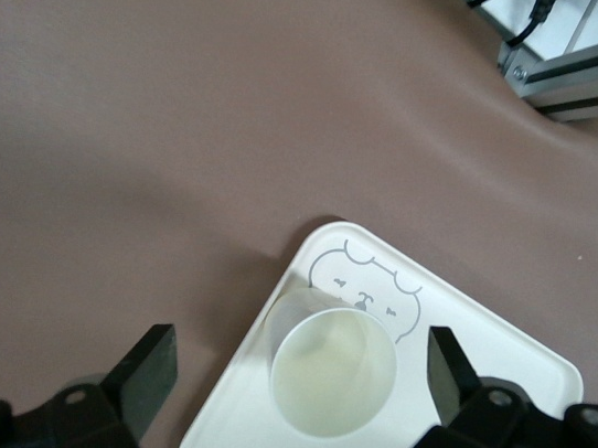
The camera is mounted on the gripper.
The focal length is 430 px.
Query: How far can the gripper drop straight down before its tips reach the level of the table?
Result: 153mm
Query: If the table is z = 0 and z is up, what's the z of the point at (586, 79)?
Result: 78mm
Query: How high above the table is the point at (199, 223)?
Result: 0mm
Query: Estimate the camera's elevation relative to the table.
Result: 311mm
